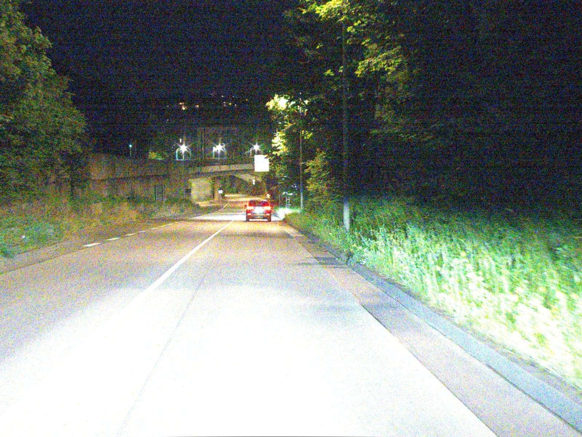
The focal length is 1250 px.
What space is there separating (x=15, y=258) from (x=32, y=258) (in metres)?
3.83

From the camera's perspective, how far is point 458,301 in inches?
513

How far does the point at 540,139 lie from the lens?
21.5 meters

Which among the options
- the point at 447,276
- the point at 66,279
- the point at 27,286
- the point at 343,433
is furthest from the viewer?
the point at 66,279

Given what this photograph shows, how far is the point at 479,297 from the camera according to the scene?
13.6 meters

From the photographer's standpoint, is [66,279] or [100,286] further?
[66,279]

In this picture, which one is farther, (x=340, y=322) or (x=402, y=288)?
(x=402, y=288)

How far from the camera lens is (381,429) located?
838cm

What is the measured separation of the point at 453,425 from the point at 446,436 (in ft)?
1.57

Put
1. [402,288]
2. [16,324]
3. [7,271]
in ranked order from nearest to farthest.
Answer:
[16,324], [402,288], [7,271]

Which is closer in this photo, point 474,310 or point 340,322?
point 474,310

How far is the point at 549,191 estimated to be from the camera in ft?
75.9

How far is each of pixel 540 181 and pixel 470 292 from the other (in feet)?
28.4

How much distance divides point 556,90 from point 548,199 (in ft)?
6.80

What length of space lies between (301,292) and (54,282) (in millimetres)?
4833

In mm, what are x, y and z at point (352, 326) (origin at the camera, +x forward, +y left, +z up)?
(14919, -736, -1274)

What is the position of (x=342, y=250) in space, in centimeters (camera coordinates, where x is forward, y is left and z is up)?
(3362, -139, -85)

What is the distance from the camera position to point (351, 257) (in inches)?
1174

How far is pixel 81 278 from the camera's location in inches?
903

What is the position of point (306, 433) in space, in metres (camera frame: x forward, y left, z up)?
(8.13, -0.10, -1.39)

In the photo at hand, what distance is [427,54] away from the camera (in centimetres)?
3407

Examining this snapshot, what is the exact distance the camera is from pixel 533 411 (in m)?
9.00

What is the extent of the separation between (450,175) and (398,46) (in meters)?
6.96
